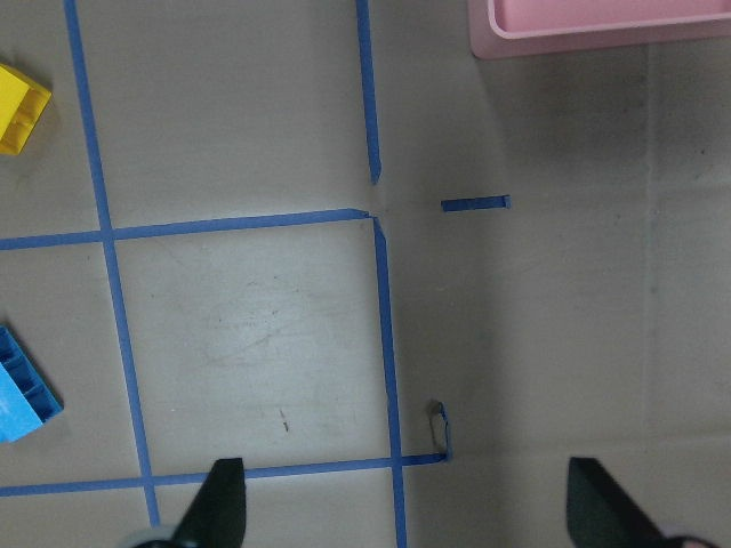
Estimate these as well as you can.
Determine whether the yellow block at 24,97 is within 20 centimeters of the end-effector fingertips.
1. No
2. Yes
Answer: 1
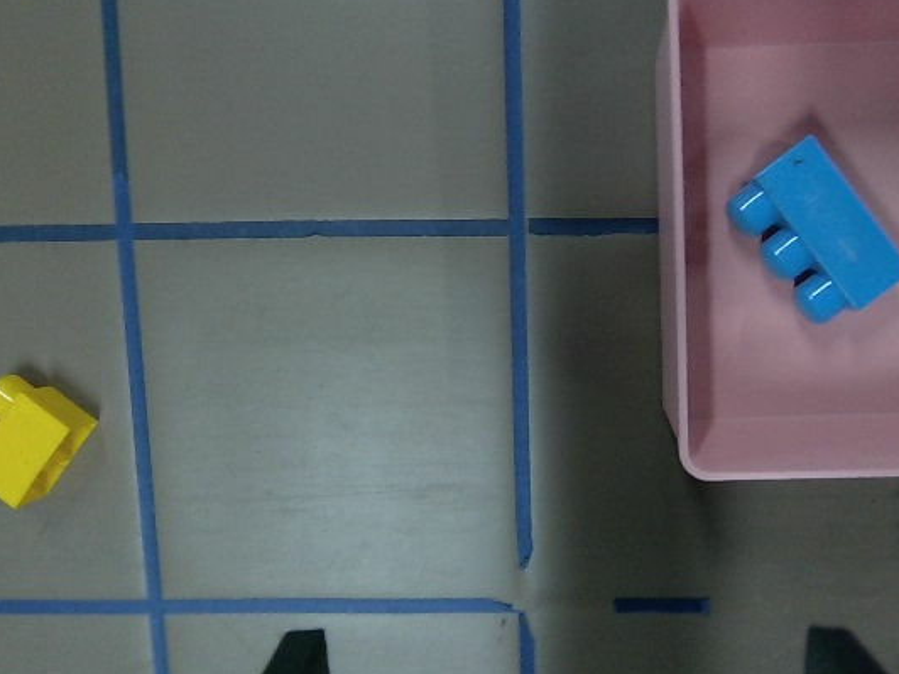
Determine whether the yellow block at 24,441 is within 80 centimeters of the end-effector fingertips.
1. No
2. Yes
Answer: 2
